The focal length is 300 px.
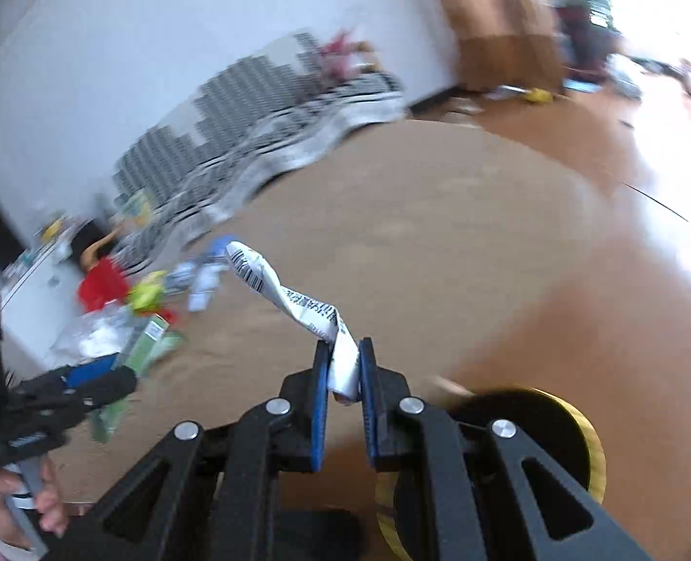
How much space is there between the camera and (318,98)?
43.26 inches

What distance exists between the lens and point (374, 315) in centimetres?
23.2

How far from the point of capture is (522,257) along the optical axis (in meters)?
0.20

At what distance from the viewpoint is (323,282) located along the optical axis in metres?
0.29

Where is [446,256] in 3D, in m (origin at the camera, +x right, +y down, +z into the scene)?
(0.084, -0.020, 0.238)

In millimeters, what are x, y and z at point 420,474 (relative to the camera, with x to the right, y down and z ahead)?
(17, 44, 55)

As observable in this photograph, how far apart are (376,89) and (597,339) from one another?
1.21 metres

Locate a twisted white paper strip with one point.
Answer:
(289, 299)

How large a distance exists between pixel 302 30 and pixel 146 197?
133.3 centimetres

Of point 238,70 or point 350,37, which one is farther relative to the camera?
point 238,70

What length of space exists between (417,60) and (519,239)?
2125mm

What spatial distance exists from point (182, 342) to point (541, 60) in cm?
211.4

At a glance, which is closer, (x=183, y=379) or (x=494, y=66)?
(x=183, y=379)

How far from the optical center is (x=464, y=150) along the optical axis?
1.121 ft

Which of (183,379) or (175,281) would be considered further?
(175,281)

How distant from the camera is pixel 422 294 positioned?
22.4cm

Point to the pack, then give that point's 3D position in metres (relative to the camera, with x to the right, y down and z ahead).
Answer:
(148, 343), at (-0.134, 0.043, 0.168)

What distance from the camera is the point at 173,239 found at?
108.5 cm

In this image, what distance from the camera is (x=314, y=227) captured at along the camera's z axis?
0.38 metres
